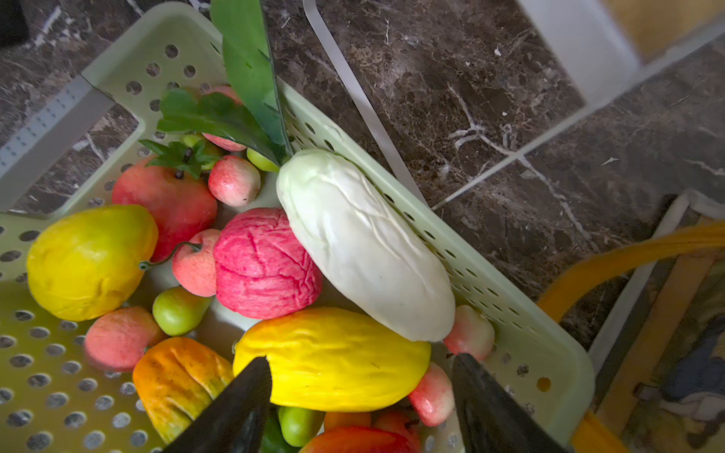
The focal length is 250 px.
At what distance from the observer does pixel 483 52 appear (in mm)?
234

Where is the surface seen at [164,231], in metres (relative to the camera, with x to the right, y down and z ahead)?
(-0.126, 0.004, 0.161)

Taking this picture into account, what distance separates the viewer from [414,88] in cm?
22.8

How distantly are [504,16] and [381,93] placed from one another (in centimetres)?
13.9

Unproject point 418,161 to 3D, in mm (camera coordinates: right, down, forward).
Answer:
(49, -51, 219)

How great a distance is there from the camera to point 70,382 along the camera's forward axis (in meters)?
0.148

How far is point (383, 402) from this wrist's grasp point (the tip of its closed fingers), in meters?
0.078

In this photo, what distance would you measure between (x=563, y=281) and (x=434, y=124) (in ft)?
0.491

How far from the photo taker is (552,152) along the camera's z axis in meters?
0.225

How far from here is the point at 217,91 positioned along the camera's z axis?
169 millimetres

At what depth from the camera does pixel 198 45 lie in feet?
0.508

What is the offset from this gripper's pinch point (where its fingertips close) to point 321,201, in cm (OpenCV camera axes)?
(-1.9, -6.1, 2.9)

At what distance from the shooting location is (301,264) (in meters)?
0.147

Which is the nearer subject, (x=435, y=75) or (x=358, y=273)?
(x=358, y=273)

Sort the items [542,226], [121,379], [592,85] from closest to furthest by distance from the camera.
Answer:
[592,85] → [121,379] → [542,226]

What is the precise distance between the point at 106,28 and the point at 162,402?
295 millimetres

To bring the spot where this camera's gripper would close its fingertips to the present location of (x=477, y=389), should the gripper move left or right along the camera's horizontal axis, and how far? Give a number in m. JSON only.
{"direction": "right", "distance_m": 0.035}

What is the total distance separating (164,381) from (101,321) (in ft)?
0.192

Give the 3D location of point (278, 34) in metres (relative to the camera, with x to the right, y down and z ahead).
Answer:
(-0.076, -0.161, 0.229)

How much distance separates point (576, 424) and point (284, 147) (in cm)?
19.5

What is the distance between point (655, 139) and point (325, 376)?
0.337 metres

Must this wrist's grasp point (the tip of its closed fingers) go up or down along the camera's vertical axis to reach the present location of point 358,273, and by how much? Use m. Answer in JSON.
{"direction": "up", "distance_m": 0.028}

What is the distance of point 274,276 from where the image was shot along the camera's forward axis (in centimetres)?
14.2

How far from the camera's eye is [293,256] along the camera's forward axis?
0.475 ft

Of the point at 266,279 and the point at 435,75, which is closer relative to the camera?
the point at 266,279

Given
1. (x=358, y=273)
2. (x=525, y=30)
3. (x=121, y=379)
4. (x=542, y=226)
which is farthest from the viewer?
(x=525, y=30)

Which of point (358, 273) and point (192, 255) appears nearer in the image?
point (358, 273)
